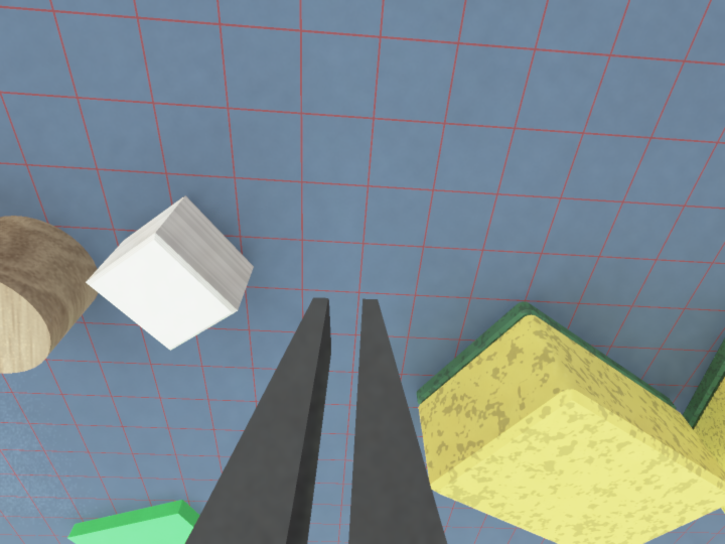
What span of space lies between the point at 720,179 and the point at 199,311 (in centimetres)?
14.9

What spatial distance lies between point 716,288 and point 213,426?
0.626 feet

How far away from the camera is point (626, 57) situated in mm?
104

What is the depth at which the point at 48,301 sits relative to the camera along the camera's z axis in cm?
11.5

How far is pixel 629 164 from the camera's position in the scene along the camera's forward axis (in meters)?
0.119

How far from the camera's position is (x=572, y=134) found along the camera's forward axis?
0.114m

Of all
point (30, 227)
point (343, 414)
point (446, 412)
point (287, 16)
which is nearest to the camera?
point (287, 16)

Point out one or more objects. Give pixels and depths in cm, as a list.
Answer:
- block (174, 275): 10.9 cm
- cylinder (38, 289): 11.3 cm
- sponge (562, 438): 12.1 cm

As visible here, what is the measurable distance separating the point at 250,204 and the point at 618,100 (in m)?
0.101

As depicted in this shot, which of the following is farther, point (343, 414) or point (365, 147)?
point (343, 414)

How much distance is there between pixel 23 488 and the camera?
20.1cm

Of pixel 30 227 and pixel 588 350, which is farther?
pixel 588 350

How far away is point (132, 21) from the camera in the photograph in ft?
0.324

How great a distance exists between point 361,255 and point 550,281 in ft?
0.203

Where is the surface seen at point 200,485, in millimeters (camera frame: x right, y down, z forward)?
(-75, 99, 202)

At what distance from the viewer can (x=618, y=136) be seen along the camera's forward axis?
0.377ft

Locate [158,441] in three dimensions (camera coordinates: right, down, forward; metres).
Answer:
(-0.086, 0.072, 0.184)

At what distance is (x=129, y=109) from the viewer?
0.109 meters
